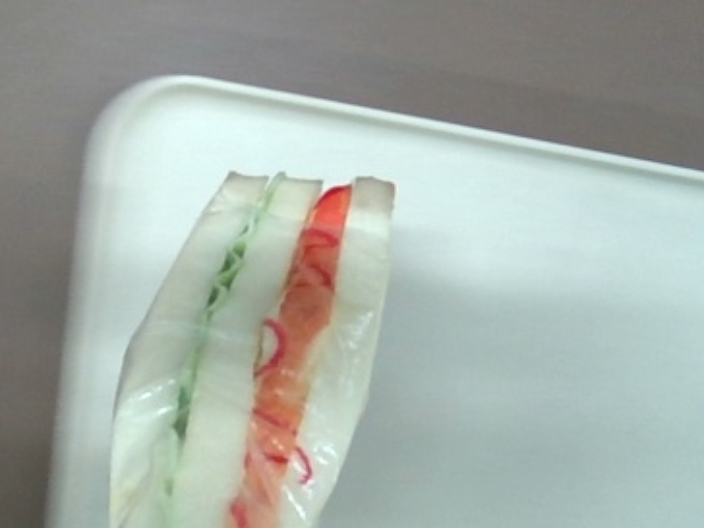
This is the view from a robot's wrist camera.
### The sandwich at <252, 436> or the surface at <695, 130>: which one is farther away from the camera?
the surface at <695, 130>

### is the surface at <128, 447> behind the surface at <675, 331> depth-wise
no

### In this image, is the surface at <55, 86> over 50 centimeters away from the camera?
no

### Let me know the depth of the surface at <39, 447>. Give it in cm.
roughly 30 centimeters

### Need depth of the surface at <229, 383> from the camera. Give it in cm.
roughly 13 centimeters

